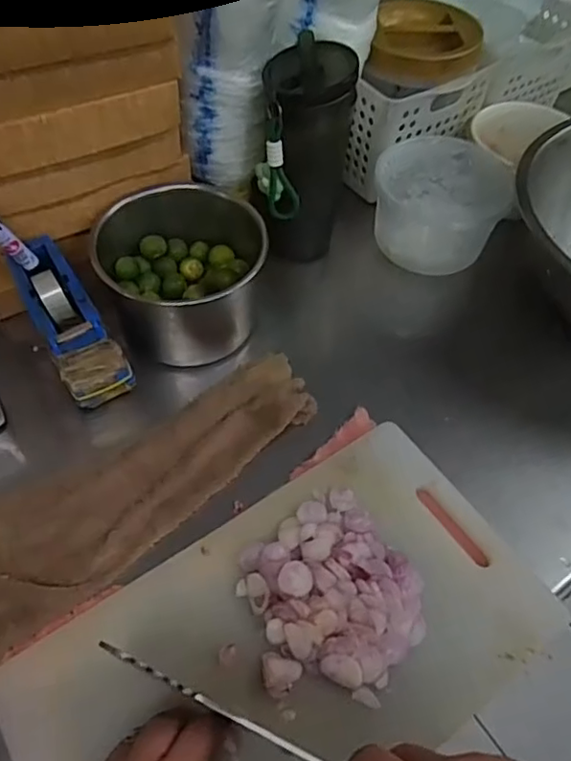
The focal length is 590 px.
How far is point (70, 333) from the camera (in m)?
0.507
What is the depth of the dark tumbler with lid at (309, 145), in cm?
58.8
